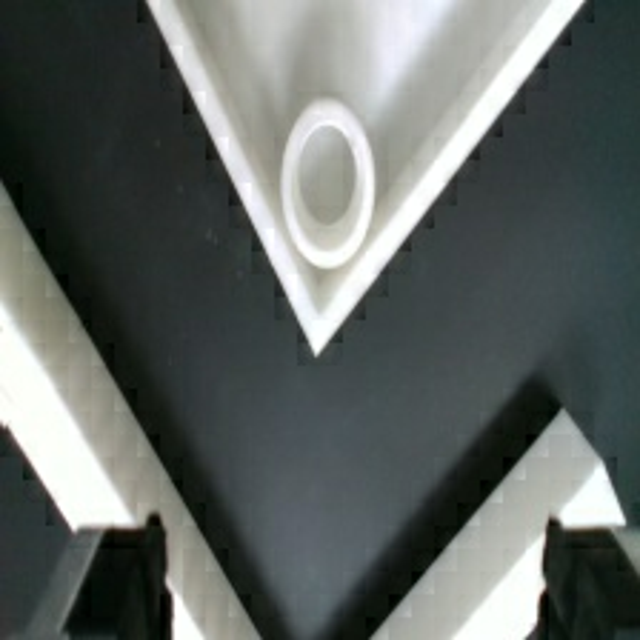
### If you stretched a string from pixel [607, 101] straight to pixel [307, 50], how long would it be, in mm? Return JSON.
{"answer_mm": 121}

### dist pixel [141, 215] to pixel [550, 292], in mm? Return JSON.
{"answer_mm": 171}

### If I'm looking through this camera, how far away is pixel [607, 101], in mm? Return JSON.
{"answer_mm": 181}

